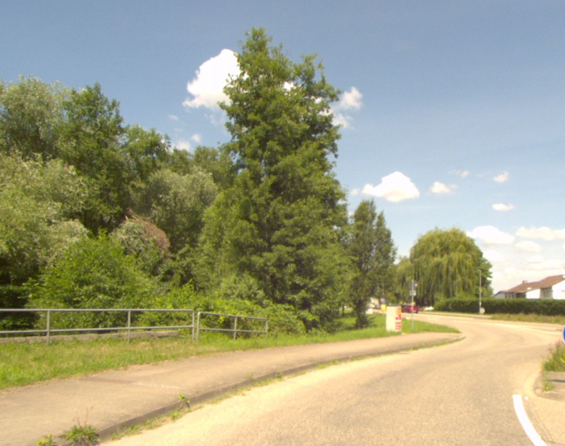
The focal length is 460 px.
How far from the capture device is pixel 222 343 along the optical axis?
14.8 meters

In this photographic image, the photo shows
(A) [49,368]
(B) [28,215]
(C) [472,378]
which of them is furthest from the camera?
(B) [28,215]

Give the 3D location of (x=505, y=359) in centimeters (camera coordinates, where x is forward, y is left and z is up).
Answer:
(1338, -714, -426)

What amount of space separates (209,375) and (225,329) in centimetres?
796

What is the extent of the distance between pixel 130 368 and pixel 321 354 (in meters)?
6.03

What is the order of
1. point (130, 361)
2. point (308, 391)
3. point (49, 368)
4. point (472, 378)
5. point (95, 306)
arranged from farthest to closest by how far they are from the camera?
point (95, 306) → point (130, 361) → point (49, 368) → point (472, 378) → point (308, 391)

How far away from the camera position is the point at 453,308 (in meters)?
75.0

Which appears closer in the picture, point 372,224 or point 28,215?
point 28,215

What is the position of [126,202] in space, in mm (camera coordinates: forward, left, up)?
(42208, 12969, 1418)

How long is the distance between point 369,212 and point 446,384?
27.8 metres

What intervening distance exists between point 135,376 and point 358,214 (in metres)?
27.9

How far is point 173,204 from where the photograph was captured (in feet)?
129

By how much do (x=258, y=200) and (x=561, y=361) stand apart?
612 inches

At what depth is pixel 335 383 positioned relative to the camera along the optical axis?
9313 mm

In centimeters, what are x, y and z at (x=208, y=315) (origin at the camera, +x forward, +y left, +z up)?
(1688, 262, -341)

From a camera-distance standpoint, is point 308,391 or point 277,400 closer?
point 277,400

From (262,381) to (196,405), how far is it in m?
2.21

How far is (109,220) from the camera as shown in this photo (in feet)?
132

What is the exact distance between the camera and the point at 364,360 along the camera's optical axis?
13.6 meters

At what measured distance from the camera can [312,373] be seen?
10689 millimetres

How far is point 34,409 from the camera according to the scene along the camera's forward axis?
21.8 ft

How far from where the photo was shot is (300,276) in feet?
74.5

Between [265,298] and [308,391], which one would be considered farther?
[265,298]
